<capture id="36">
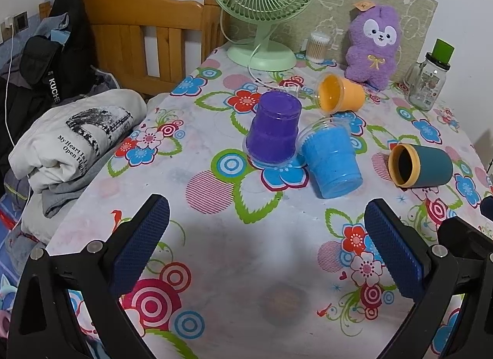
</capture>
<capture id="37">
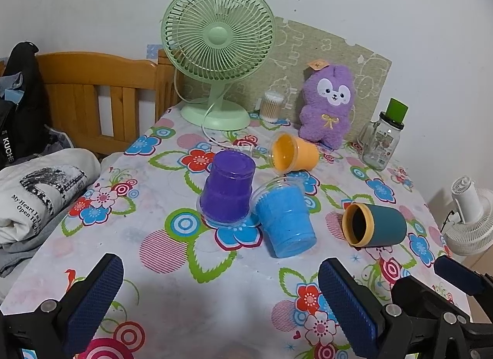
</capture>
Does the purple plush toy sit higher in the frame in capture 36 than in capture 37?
yes
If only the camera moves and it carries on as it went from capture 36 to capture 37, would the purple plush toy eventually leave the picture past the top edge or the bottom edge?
the bottom edge
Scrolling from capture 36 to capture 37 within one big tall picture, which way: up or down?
up
